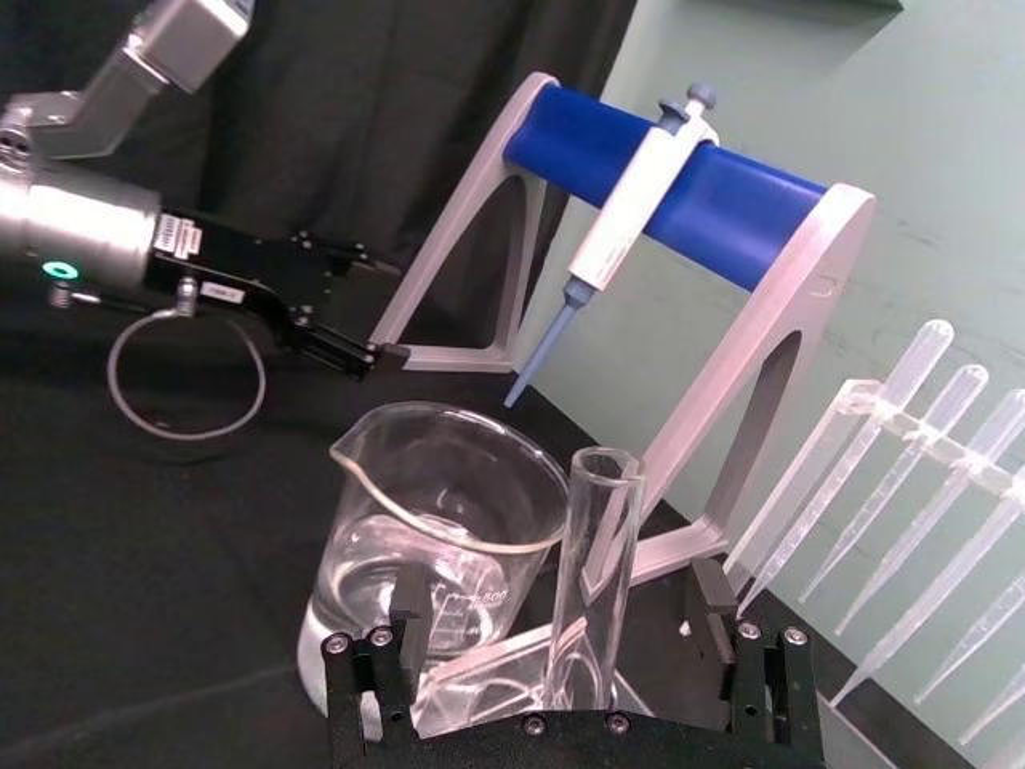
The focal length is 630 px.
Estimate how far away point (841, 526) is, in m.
0.722
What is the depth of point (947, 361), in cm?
63.5
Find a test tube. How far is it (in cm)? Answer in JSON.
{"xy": [934, 337], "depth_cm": 30.9}
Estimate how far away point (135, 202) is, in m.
0.323
